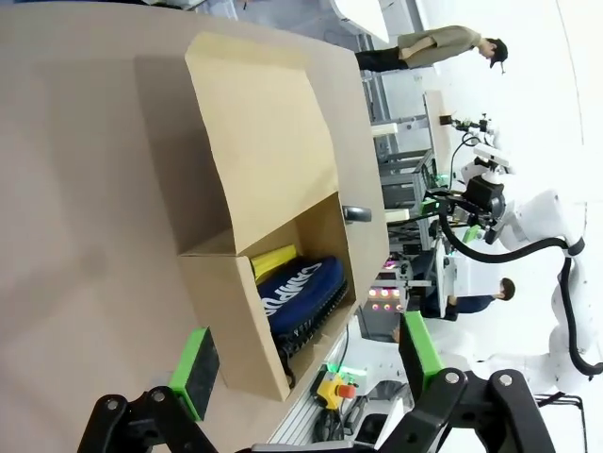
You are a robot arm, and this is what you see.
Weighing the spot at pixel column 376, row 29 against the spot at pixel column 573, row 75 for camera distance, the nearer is the spot at pixel column 376, row 29.
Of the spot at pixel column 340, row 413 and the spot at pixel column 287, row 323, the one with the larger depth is the spot at pixel column 340, row 413.
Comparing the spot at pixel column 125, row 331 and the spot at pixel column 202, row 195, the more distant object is the spot at pixel column 202, row 195.
